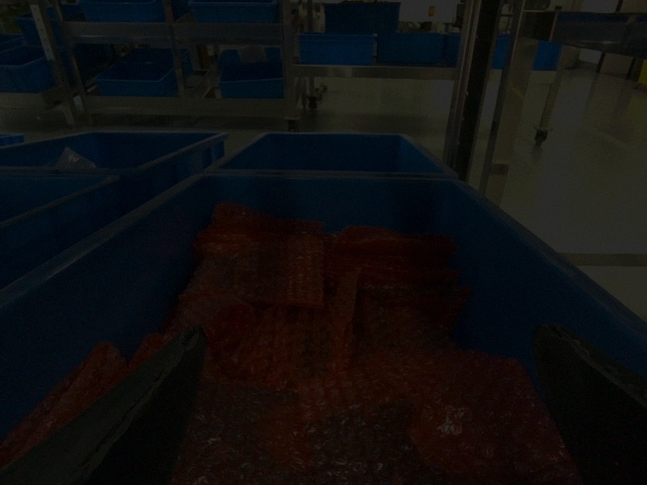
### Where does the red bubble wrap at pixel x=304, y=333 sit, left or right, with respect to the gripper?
left

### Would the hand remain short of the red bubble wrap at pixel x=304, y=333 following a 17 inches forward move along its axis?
no

